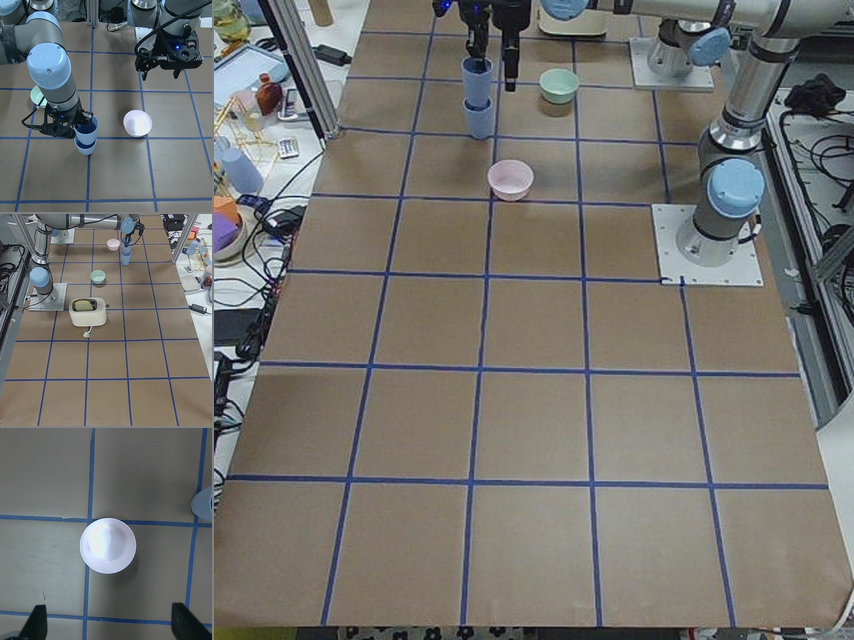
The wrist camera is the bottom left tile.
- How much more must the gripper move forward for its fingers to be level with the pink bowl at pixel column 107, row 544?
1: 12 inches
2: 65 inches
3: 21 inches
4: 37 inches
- 1
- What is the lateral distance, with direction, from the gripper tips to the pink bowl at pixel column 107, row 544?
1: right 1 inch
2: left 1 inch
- 1
